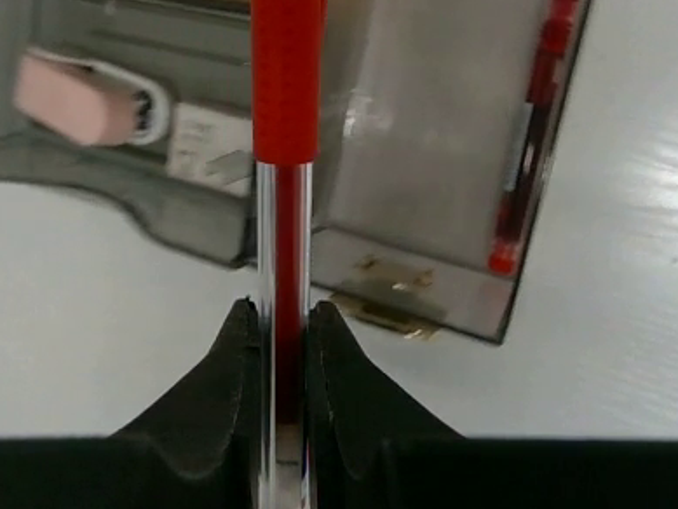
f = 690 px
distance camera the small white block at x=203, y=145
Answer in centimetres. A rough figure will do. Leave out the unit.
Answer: 26
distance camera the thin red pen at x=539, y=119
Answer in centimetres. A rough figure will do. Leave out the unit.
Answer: 23
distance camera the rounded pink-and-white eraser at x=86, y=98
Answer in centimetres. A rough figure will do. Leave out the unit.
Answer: 24
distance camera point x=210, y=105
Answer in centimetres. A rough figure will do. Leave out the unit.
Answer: 26
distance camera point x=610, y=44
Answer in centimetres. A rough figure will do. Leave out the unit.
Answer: 22
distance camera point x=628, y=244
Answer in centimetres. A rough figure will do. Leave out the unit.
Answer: 23
